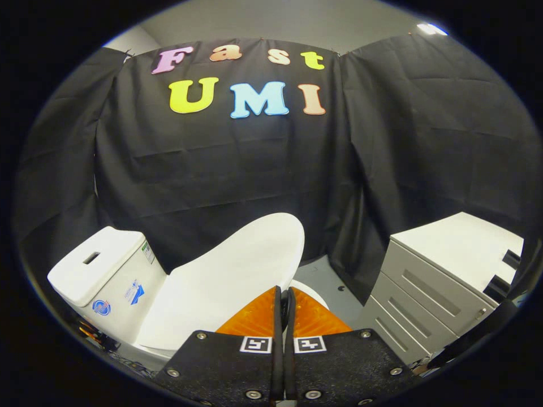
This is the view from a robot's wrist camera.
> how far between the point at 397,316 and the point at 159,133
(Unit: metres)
1.321m
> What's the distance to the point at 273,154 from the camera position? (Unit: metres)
0.988m
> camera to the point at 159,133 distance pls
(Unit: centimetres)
81.3cm
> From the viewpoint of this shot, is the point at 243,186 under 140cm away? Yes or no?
yes
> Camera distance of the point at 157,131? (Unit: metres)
0.809m
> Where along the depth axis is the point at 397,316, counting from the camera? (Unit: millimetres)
297mm
